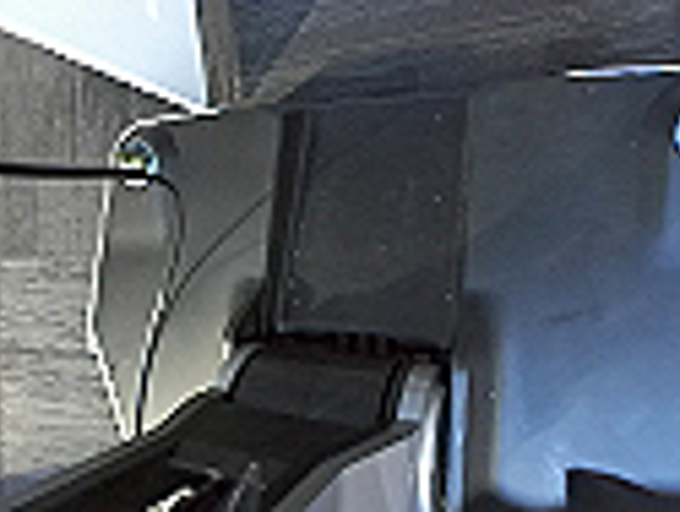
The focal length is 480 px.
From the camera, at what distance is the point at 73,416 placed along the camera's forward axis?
0.94 m

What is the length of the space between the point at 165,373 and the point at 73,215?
0.59 meters

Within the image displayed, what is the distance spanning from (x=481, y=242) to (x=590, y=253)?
82 millimetres

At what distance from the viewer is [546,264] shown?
1.252 feet

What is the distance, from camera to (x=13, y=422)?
39.78 inches

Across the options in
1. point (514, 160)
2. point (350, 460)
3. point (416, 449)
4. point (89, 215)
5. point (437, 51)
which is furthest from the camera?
point (89, 215)

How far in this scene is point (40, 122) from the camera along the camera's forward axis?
97.1 centimetres

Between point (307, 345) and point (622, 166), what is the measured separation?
11.84 inches

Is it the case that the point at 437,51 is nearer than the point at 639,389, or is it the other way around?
the point at 639,389

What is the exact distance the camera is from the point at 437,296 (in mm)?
436

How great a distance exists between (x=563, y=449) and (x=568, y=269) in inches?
5.43

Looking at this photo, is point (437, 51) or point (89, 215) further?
point (89, 215)

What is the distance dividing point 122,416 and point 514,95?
0.51 metres

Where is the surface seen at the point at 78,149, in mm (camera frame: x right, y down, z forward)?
(-516, -210, 932)

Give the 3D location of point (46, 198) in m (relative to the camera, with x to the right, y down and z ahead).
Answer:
(-0.606, -0.118, 0.970)

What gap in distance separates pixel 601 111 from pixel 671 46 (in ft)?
1.06

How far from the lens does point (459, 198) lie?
44.7 centimetres

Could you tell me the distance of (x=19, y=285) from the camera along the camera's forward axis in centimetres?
100.1

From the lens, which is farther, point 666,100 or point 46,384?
point 46,384

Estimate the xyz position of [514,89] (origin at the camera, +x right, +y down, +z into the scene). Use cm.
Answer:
(14.9, -14.2, 40.8)

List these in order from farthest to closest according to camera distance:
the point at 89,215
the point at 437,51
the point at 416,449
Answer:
1. the point at 89,215
2. the point at 437,51
3. the point at 416,449

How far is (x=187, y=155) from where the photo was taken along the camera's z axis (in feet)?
1.73

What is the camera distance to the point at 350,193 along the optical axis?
1.608ft
